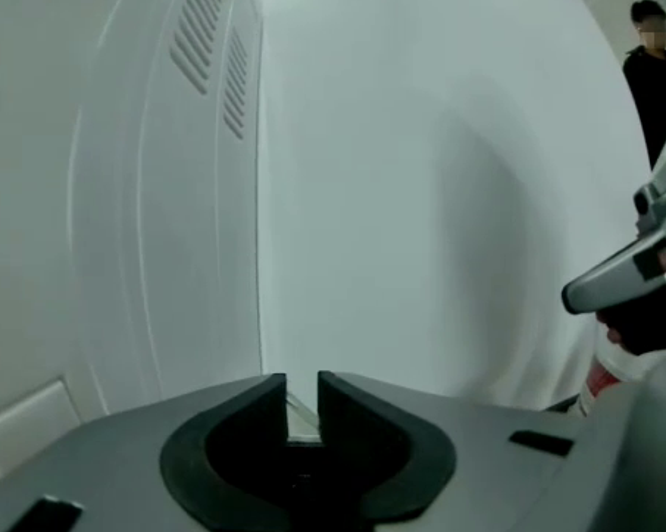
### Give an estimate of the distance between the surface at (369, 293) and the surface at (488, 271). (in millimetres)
172 mm.

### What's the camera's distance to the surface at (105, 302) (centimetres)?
5.2 cm.

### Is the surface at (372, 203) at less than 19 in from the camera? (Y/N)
Y.

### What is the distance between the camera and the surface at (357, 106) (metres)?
0.248 m.

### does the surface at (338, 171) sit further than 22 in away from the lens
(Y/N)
N.

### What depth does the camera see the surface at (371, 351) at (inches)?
10.8 in.

